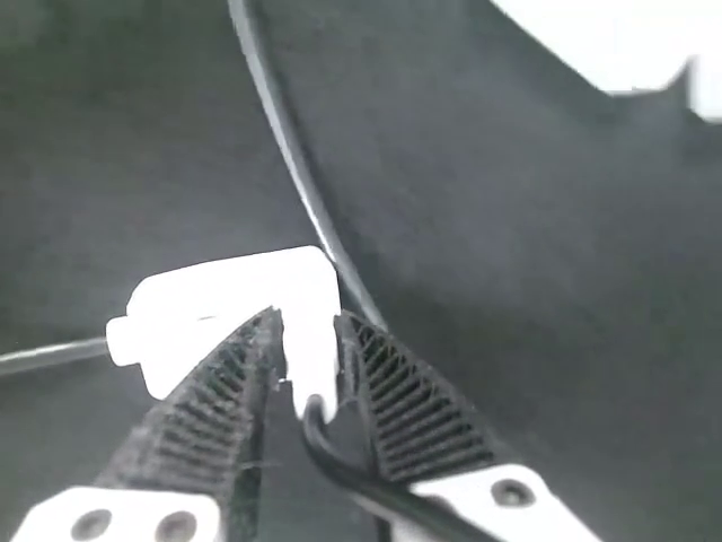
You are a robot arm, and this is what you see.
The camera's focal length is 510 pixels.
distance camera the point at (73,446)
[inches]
6.7 inches or so.

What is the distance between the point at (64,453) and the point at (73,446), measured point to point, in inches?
About 0.2 inches apart.

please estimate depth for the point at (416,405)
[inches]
3.9 inches, roughly.

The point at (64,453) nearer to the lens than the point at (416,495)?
No.

